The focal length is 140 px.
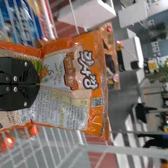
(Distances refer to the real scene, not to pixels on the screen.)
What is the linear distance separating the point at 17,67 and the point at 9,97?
30 millimetres

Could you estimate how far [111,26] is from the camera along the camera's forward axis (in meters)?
0.317

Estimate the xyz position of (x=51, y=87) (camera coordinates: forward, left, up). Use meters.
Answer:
(0.173, 0.041, -0.004)

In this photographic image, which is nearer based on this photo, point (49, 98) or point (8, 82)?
point (8, 82)

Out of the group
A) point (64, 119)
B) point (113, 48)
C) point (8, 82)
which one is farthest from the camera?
point (113, 48)

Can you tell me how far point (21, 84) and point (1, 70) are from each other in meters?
0.029

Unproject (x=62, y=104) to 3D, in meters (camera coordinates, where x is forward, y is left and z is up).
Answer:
(0.172, 0.027, -0.025)

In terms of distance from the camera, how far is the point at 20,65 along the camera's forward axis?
138 mm

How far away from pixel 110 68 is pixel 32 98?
22.0 cm

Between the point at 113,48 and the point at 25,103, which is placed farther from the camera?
the point at 113,48

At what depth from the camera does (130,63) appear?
314.6 centimetres

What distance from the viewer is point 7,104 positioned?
4.93 inches

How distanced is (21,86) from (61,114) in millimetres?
60

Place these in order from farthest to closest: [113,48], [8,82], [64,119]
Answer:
[113,48] > [64,119] > [8,82]

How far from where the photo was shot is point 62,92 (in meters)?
0.171

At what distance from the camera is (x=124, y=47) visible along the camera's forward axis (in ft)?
10.353

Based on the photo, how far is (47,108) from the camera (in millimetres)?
176

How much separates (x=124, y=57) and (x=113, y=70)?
10.050 ft

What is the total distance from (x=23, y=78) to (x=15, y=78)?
0.044ft

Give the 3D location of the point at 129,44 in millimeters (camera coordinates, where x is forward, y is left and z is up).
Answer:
(3075, -1026, 887)

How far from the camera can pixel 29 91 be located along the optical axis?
153mm

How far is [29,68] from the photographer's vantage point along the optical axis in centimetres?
15.3
